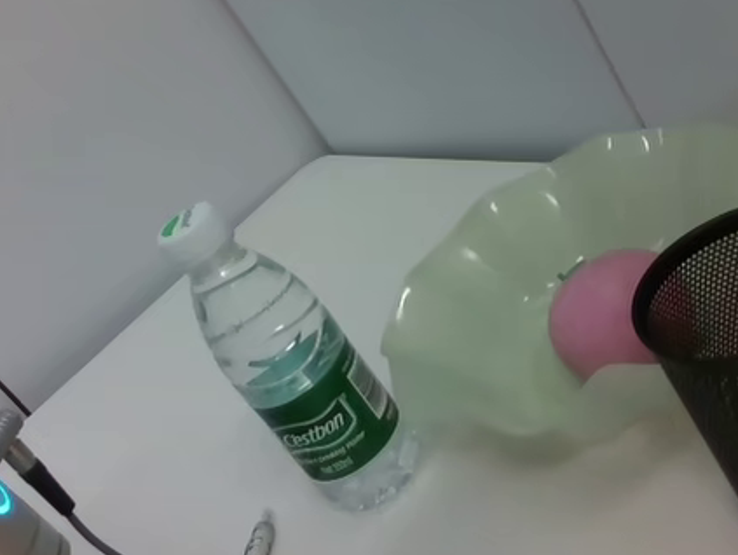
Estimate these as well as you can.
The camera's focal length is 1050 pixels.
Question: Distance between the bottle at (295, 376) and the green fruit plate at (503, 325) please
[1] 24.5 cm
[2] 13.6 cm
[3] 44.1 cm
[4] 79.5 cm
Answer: [2]

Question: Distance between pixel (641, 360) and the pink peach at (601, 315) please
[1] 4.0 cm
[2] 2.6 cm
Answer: [2]

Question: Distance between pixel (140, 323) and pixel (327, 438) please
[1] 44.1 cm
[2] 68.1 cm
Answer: [1]

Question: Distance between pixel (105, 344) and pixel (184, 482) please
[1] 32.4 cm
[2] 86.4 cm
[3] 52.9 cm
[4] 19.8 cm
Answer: [1]

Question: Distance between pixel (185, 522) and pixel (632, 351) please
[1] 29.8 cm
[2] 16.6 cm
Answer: [1]

